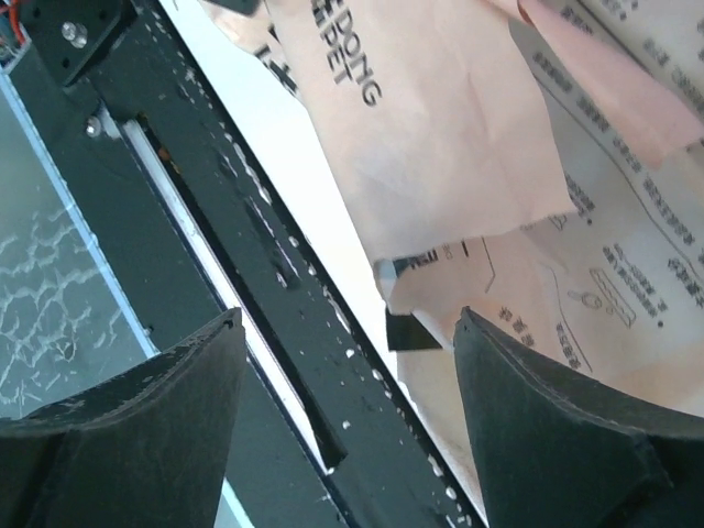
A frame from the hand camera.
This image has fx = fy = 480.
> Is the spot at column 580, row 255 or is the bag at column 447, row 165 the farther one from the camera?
the spot at column 580, row 255
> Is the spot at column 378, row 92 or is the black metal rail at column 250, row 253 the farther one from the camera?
the black metal rail at column 250, row 253
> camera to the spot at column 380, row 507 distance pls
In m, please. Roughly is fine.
0.24 metres
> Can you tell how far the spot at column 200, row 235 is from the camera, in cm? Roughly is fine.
27 centimetres
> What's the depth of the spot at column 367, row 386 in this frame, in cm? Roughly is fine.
24 centimetres
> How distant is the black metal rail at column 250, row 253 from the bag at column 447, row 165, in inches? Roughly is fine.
6 inches
